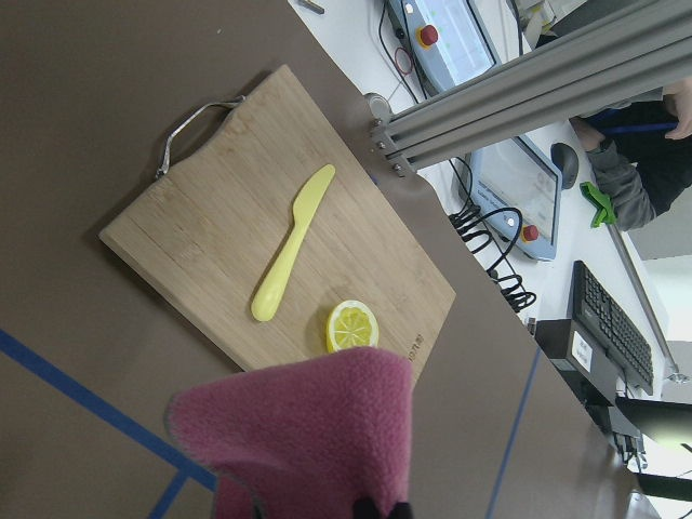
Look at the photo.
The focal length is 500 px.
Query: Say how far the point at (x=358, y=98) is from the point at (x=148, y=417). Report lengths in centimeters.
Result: 38.3cm
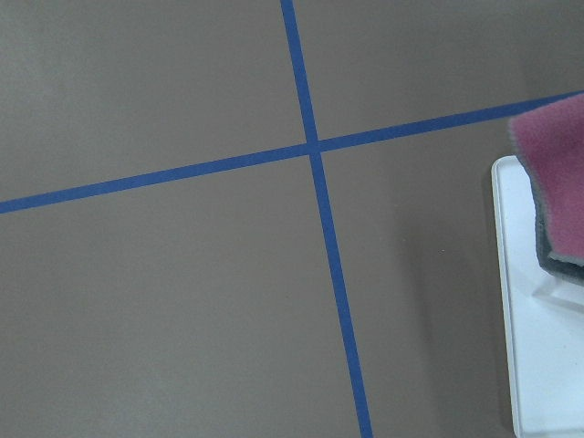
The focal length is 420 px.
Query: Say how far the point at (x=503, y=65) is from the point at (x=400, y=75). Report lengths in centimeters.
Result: 8.6cm
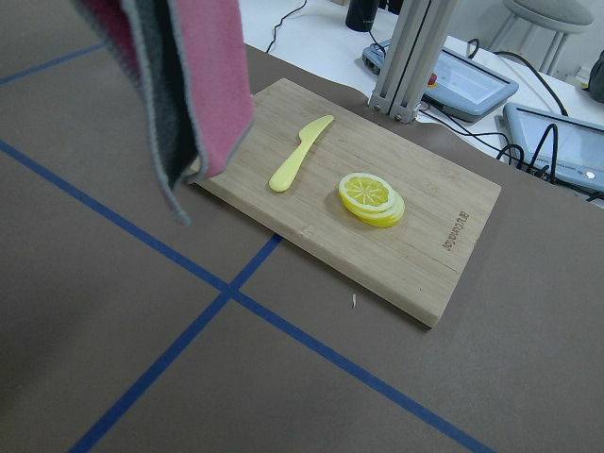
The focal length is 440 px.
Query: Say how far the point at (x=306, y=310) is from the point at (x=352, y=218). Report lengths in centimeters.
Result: 11.5cm
